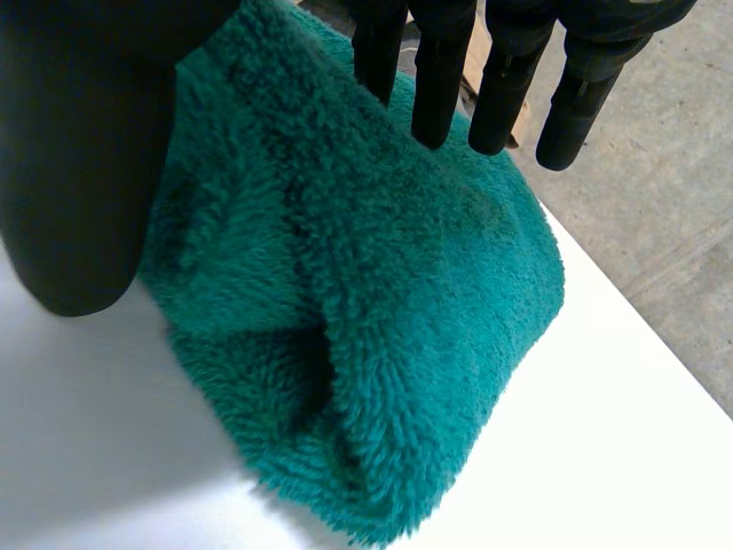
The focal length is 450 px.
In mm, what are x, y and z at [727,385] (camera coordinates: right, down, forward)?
(433, 135, 529)

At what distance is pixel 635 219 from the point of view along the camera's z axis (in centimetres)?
61.1

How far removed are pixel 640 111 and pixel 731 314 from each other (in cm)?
29.0

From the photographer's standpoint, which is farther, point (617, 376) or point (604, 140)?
point (604, 140)

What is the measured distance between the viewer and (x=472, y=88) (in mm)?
493

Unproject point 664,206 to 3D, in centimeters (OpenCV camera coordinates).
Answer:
(39.8, -8.5, 58.9)

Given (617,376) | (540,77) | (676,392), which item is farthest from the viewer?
(540,77)

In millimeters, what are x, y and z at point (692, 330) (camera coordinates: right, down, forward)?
(411, 74, 557)

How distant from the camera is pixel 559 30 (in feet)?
2.320

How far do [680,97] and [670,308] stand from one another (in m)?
0.278

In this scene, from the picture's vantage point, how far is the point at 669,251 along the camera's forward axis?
0.582 meters

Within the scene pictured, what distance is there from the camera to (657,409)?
1.065 ft

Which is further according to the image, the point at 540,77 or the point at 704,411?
the point at 540,77

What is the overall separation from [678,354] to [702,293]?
0.081 metres

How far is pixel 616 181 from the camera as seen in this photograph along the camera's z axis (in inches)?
24.84

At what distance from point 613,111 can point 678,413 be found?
457 mm

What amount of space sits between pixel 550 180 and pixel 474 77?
269mm

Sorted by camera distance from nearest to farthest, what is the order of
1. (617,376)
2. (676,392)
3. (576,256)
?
(617,376)
(676,392)
(576,256)

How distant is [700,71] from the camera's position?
57.6 centimetres

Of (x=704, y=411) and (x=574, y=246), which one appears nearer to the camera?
(x=704, y=411)

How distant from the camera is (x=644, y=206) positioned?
60.5 centimetres

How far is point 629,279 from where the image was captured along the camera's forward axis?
1.998 feet

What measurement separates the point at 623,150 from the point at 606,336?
380 millimetres
